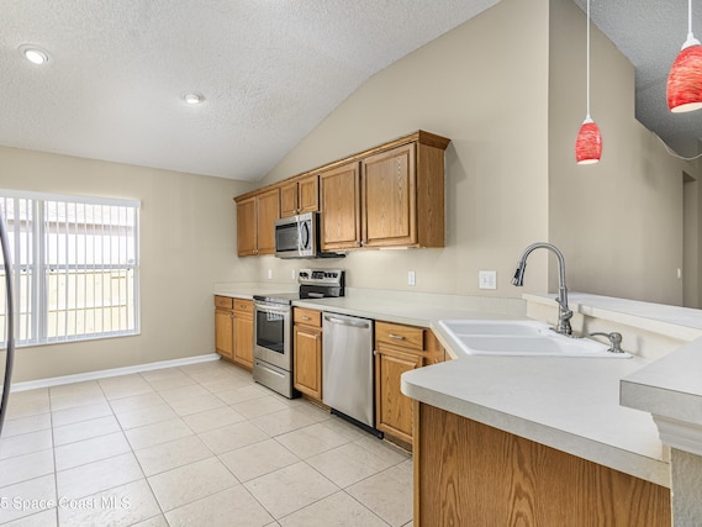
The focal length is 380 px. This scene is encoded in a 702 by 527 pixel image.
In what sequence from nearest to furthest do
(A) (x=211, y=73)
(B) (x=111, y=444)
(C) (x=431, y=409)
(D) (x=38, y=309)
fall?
(C) (x=431, y=409) → (B) (x=111, y=444) → (A) (x=211, y=73) → (D) (x=38, y=309)

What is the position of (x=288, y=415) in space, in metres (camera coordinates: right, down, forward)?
(-0.52, 1.25, 3.13)

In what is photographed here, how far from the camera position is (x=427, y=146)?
8.87 feet

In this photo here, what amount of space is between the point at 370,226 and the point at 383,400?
51.9 inches

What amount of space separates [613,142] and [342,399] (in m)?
2.95

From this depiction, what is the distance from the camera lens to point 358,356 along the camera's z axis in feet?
9.05

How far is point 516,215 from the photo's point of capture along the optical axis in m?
2.44

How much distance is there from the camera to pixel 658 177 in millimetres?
3784

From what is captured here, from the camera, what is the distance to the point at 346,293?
3765mm

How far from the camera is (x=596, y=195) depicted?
275 cm

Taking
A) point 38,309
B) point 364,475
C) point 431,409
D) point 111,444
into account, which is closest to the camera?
point 431,409

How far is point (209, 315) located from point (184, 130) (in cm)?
230

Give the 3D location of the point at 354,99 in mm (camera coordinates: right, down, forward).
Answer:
(37, -1592, 3689)

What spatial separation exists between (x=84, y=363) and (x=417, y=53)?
177 inches

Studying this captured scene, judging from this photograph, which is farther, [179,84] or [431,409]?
[179,84]

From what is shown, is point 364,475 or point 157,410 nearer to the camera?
point 364,475

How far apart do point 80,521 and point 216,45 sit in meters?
3.11

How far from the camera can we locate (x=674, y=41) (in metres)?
2.87

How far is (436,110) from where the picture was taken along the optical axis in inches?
116

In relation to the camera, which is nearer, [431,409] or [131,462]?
[431,409]

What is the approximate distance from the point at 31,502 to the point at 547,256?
124 inches

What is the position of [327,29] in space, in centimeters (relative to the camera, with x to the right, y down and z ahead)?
(-17, -176, 286)

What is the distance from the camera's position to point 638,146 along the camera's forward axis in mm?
3385
